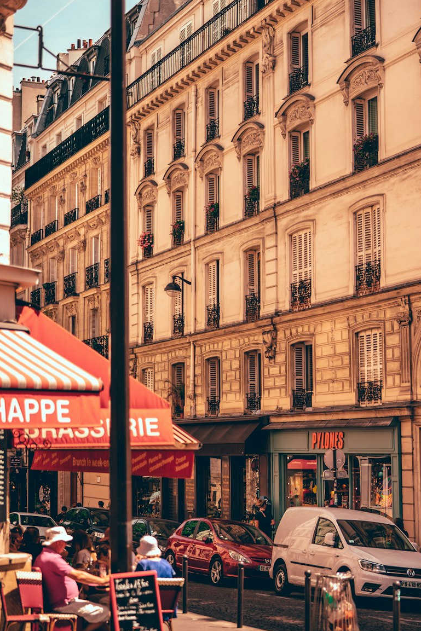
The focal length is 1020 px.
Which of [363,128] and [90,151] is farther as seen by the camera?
[90,151]

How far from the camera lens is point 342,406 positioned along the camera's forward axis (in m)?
28.3

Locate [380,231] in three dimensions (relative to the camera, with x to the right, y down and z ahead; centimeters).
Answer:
(458, -225, 2730)

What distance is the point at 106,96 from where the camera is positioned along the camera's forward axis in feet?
153

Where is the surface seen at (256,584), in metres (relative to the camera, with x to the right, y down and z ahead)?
(1.04, 6.12, 22.98)

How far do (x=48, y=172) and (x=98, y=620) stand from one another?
43500 mm

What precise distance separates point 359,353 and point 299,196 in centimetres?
561

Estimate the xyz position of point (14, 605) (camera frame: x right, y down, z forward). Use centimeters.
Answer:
(-218, 323, 1129)

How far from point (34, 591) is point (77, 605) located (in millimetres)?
529

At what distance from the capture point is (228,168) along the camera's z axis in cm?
3518

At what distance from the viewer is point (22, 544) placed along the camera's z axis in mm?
16806

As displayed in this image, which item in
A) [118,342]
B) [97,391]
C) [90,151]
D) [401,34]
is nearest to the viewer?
[118,342]

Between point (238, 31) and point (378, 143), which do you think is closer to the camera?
point (378, 143)

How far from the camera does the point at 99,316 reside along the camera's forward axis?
46508 millimetres

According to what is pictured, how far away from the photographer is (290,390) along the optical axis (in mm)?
30958

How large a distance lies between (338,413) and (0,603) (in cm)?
1822

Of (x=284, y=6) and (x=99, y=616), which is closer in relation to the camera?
(x=99, y=616)

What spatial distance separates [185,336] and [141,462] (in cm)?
2295

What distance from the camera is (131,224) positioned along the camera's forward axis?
4314 cm

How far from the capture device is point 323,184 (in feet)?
97.5

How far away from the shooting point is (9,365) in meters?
10.3

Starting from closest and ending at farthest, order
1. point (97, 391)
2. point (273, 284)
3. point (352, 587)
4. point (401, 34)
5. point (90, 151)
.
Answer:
point (97, 391), point (352, 587), point (401, 34), point (273, 284), point (90, 151)

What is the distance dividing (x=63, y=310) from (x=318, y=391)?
23.3 metres
